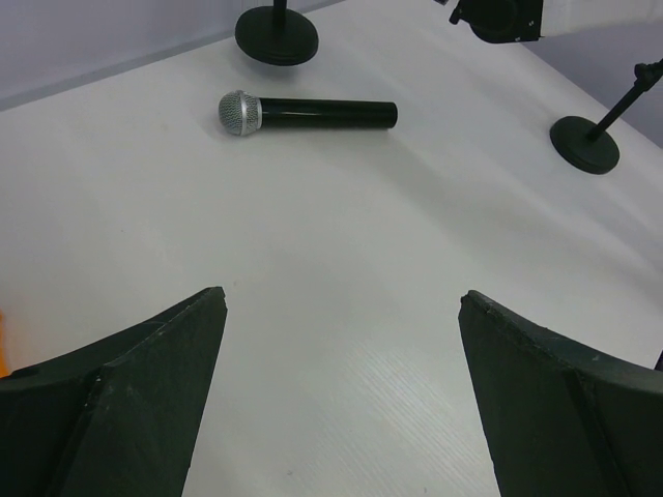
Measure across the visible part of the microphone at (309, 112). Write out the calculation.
Physical span ≈ 23.1 cm
Endpoints: (219, 112), (397, 112)
Span in pixels = 397 − 219 = 178 px
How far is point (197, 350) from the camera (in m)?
0.123
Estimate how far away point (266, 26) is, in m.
0.517
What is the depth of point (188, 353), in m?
0.116
